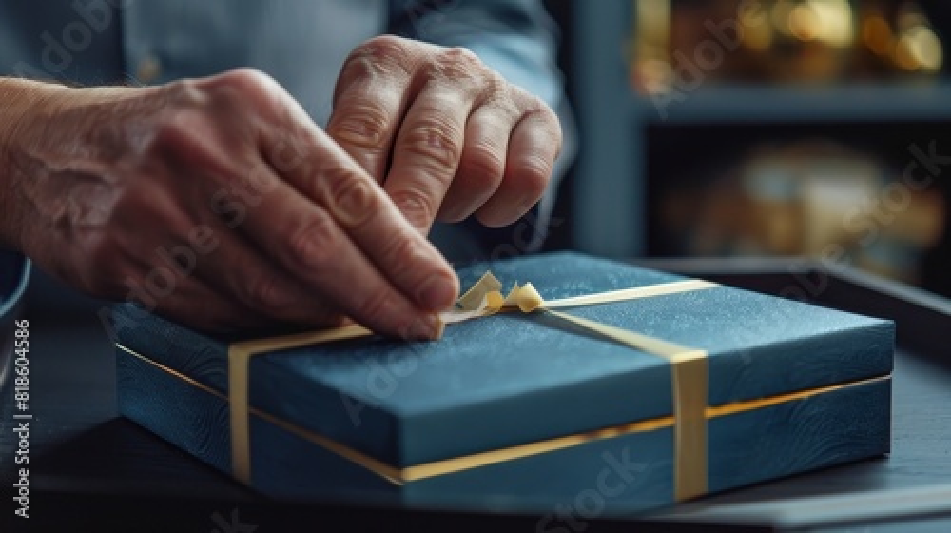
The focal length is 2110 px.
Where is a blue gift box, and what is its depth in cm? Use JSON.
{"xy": [525, 396], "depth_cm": 65.3}
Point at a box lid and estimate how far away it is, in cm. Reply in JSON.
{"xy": [533, 362], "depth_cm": 68.0}
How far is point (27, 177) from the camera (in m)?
0.74
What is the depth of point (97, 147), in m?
0.70
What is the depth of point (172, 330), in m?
0.74
